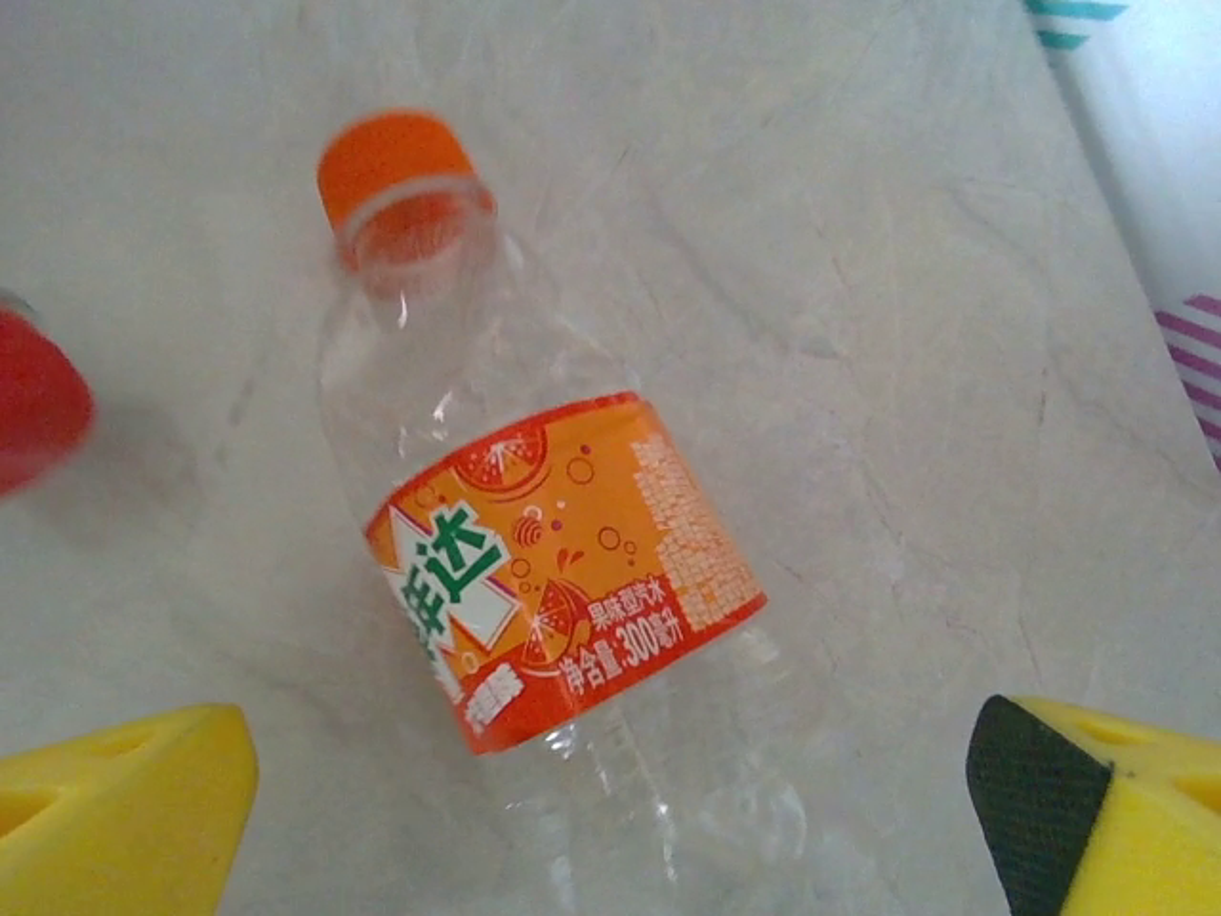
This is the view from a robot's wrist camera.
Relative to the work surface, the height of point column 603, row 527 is 2.2 inches.
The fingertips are 2.6 inches off the work surface.
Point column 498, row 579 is 2.1 inches above the work surface.
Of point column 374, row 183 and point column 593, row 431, point column 374, row 183 is lower.
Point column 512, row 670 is 2.1 inches above the work surface.
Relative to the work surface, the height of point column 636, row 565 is 2.2 inches.
